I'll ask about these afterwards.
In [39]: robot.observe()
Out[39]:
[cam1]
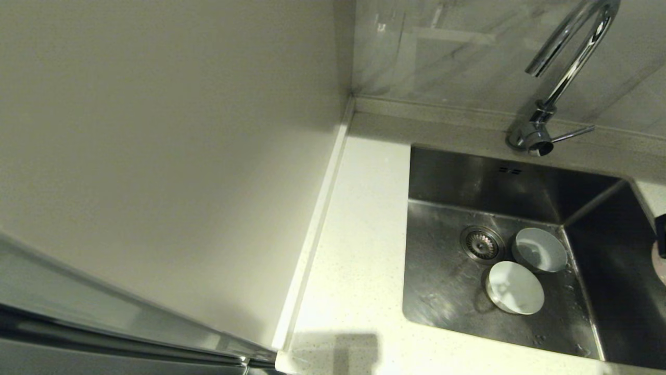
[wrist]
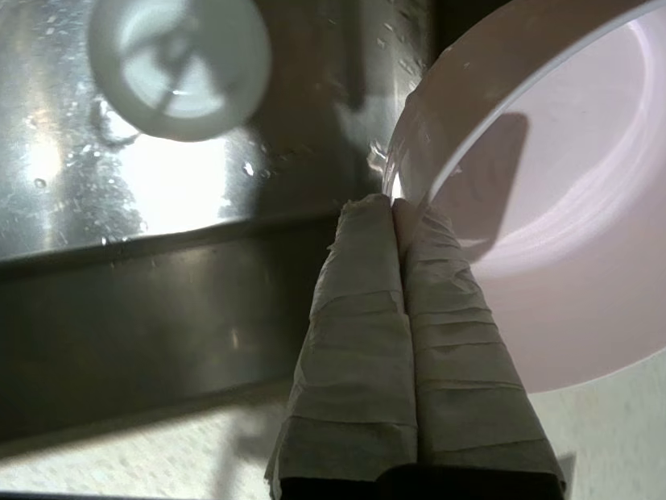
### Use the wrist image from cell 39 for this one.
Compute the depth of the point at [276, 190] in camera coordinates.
0.439 meters

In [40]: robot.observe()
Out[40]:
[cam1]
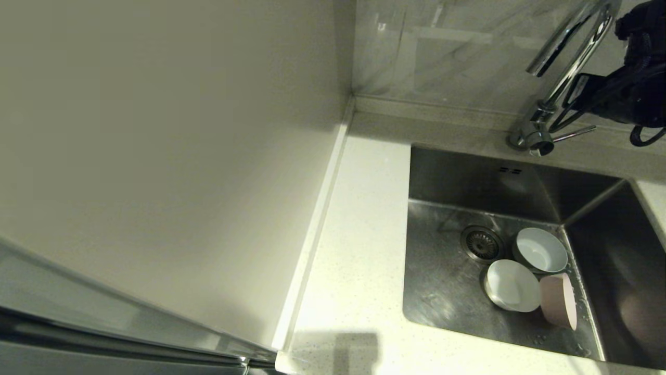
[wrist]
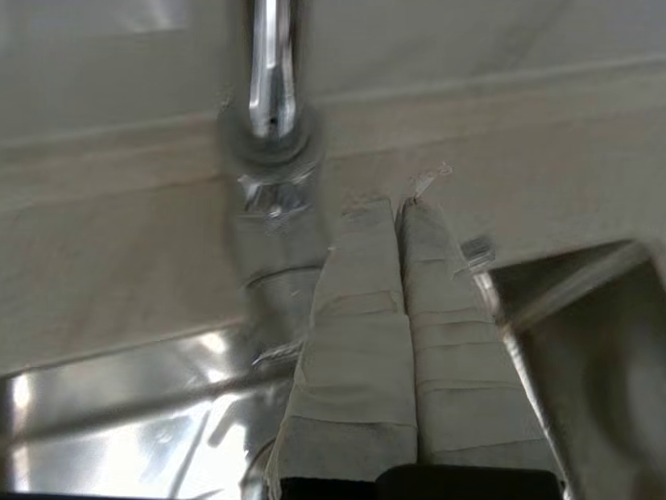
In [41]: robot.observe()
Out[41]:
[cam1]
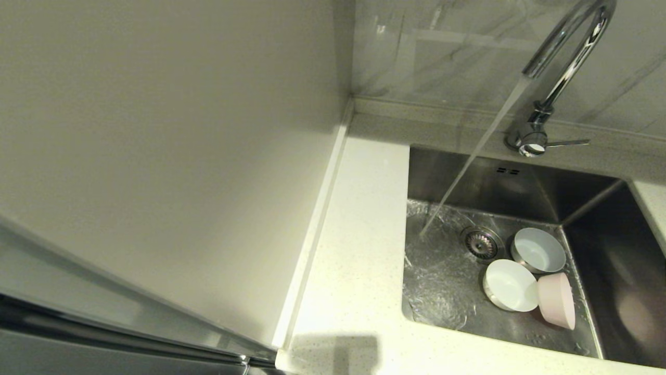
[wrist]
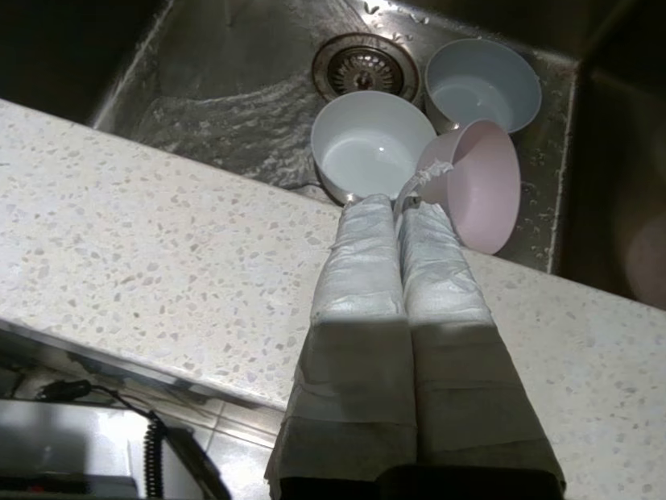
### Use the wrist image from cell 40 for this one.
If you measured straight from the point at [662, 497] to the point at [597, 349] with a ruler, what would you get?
0.119 meters

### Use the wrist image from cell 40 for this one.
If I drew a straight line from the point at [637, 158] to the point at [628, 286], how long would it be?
0.103 meters

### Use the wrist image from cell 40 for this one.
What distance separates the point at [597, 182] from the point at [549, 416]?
0.250 meters

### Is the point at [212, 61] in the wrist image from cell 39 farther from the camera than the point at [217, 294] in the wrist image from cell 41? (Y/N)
Y

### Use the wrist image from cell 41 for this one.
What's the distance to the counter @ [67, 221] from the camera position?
0.237 meters

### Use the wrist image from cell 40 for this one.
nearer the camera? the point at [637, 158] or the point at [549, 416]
the point at [637, 158]

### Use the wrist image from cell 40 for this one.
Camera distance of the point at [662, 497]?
0.393 meters

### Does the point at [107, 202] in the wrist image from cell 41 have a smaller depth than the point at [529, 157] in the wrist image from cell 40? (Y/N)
Y

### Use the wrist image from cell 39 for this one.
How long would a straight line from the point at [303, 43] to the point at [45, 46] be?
0.188 meters

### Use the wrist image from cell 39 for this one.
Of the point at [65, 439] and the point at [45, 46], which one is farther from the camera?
the point at [45, 46]

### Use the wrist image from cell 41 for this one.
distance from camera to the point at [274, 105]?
0.555 meters

